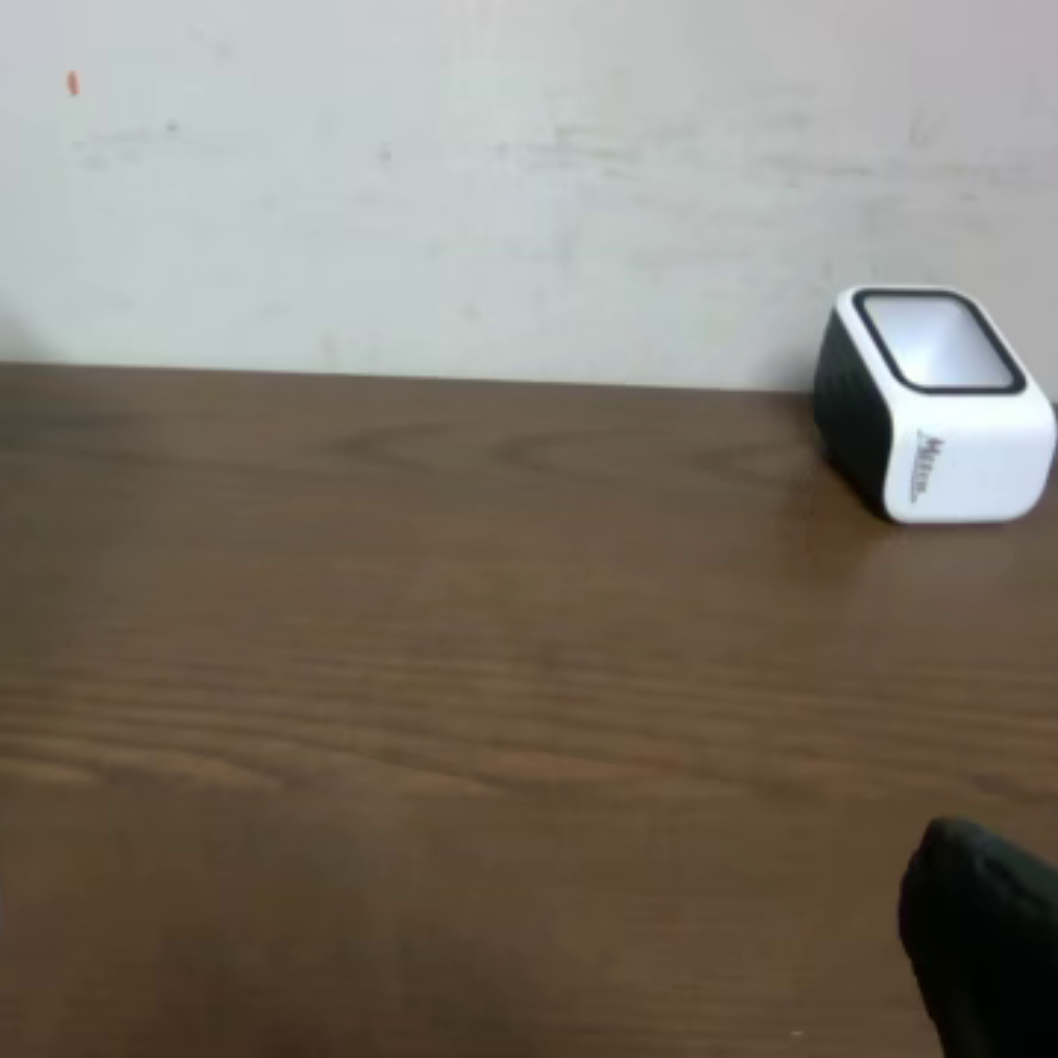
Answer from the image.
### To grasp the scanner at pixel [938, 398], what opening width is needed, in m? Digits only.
0.120

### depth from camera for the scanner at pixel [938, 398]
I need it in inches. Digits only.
18.3

